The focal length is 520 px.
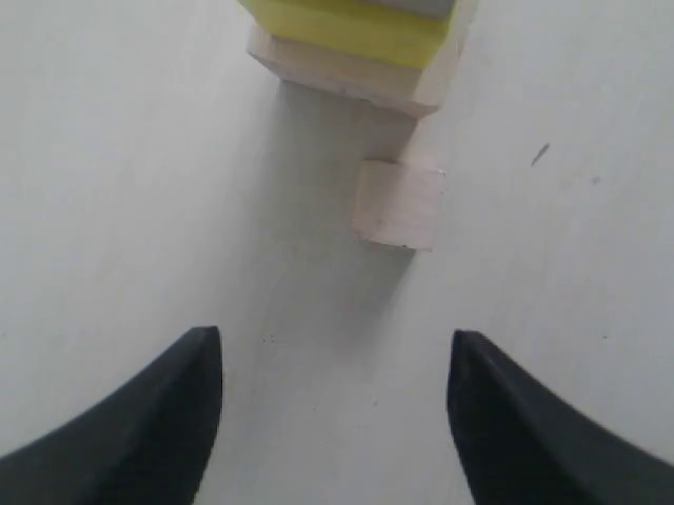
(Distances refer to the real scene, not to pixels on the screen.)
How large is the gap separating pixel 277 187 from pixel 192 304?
8.3 cm

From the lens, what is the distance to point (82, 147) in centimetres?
28.6

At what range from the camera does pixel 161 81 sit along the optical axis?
0.914 feet

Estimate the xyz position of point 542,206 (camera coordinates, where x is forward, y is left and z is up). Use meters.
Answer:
(0.277, -0.110, 0.012)

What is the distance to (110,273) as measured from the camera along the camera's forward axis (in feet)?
0.968

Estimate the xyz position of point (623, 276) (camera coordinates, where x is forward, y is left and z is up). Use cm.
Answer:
(28.0, -15.4, -2.5)

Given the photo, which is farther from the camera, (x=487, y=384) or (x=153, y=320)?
(x=153, y=320)

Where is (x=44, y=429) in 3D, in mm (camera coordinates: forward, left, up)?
(311, 172, -119)

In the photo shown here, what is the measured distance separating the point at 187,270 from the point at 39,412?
4.99 inches

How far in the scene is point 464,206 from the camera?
279 mm

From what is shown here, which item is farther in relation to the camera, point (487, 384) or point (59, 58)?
point (59, 58)

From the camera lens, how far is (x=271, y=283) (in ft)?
0.955

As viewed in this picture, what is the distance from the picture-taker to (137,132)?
28.3 centimetres

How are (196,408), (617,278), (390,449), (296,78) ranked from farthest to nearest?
(390,449), (617,278), (296,78), (196,408)

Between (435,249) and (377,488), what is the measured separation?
0.145 m

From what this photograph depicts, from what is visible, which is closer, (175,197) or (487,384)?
(487,384)

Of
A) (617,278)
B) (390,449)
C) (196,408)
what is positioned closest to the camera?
(196,408)

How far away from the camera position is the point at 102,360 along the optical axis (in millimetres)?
303

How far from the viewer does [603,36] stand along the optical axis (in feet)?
0.864

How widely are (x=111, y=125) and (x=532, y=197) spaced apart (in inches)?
9.04

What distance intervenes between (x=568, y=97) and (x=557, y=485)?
24.2 cm

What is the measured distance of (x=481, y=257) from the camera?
282 millimetres

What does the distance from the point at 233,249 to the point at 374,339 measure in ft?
0.308
